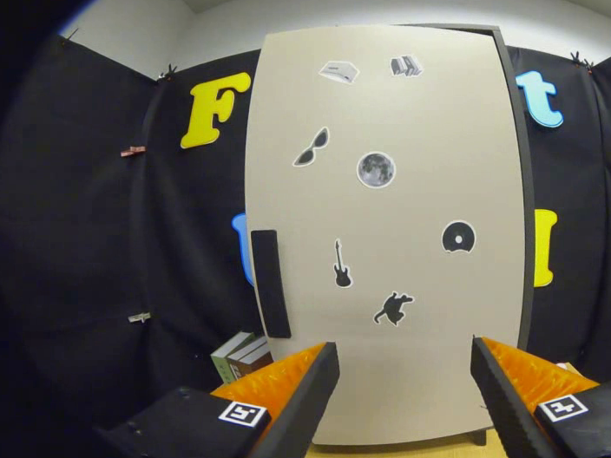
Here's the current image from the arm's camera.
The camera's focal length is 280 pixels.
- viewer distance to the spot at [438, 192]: 31.6 cm
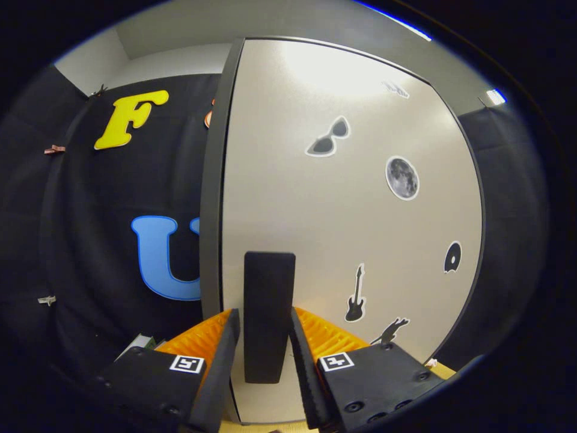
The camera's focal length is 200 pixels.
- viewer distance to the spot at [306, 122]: 16.2 cm
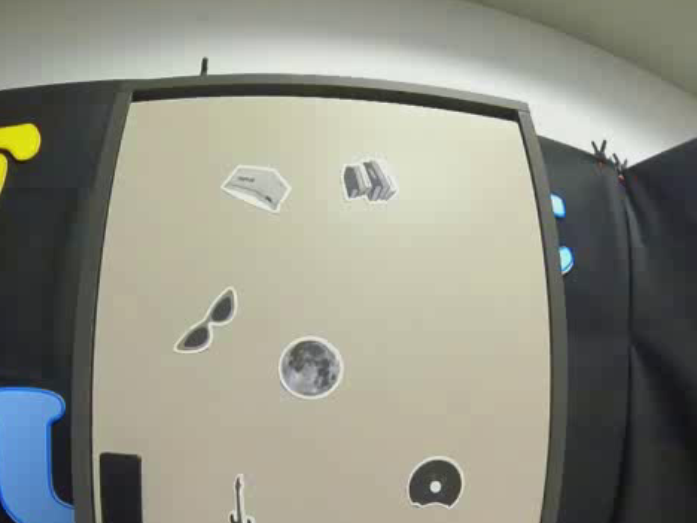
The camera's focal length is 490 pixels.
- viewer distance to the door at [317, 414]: 27.5 cm
